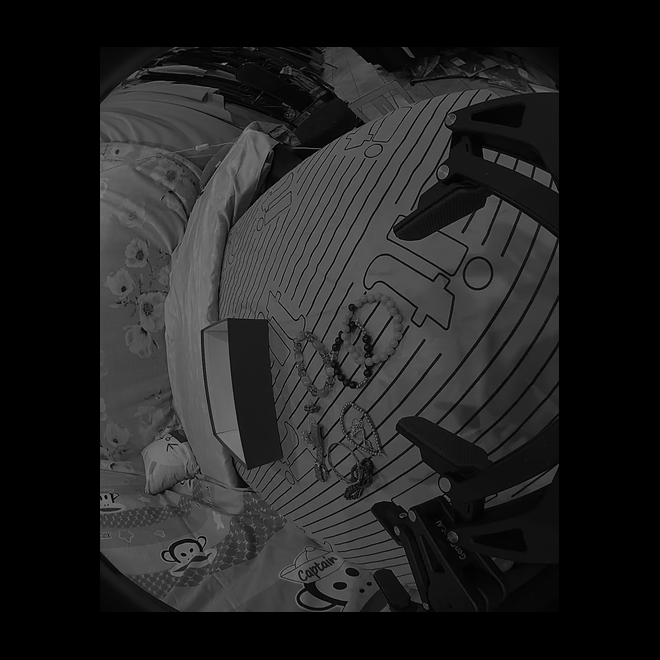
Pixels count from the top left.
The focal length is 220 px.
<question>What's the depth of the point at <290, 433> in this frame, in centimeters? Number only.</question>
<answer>28.7</answer>
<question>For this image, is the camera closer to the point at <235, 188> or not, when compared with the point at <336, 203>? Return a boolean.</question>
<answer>false</answer>
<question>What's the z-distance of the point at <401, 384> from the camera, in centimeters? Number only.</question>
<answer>18.2</answer>
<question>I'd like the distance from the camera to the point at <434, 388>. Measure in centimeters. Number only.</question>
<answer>16.1</answer>
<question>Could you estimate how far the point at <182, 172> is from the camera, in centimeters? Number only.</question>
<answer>75.4</answer>
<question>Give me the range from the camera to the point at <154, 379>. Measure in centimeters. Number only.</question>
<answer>86.5</answer>
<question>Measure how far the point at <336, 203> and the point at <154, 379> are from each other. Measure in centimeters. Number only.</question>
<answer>126.4</answer>
